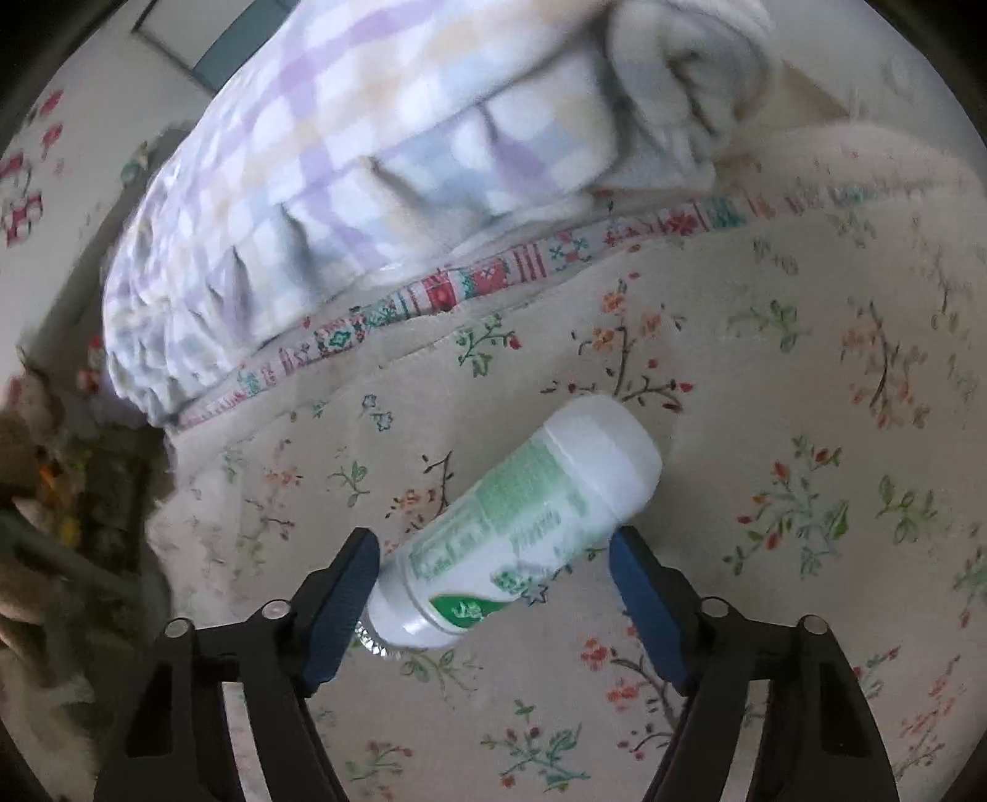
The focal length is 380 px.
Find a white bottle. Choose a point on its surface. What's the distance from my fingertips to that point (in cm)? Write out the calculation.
Where the fingertips would meet: at (499, 538), depth ~ 12.9 cm
White bottle: at (587, 472), depth ~ 9.7 cm
Ahead = object depth - fingertip depth = 9.7 - 12.9 = -3.2 cm
Right of the fingertips ~ 2.3 cm
Down from the fingertips ~ -2.6 cm
Straight-line distance = sqrt(ahead**2 + right**2 + down**2) = sqrt((-3.2)**2 + 2.3**2 + (-2.6)**2) = 4.7 cm
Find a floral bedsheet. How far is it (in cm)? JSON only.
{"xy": [800, 358], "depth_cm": 10.4}
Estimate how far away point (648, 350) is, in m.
0.129
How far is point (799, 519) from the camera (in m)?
0.092
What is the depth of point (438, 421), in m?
0.162
